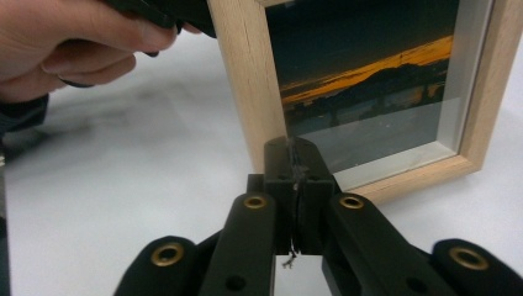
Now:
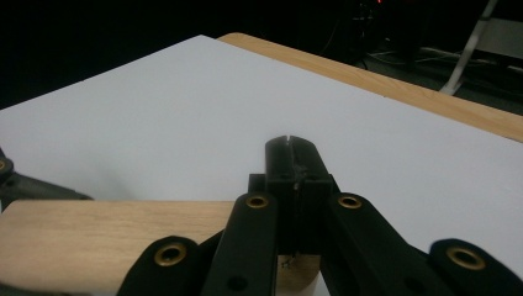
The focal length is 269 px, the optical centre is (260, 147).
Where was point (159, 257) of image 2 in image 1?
on the gripper
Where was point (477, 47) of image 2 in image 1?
out of view
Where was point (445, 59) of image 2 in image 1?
out of view
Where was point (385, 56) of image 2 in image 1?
out of view
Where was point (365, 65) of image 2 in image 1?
out of view
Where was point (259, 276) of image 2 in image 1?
on the gripper
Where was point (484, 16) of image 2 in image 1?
out of view
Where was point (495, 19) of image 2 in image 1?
out of view
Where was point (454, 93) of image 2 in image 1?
out of view
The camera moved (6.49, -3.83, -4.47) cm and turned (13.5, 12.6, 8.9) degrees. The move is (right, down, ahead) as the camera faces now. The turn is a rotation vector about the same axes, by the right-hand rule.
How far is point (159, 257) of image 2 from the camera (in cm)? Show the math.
In image 1: it moves with the camera, so can't triangulate
Depth ≈ 5.3 cm
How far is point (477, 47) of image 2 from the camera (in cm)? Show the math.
In image 1: out of view, so can't triangulate
Depth ≈ 131.8 cm
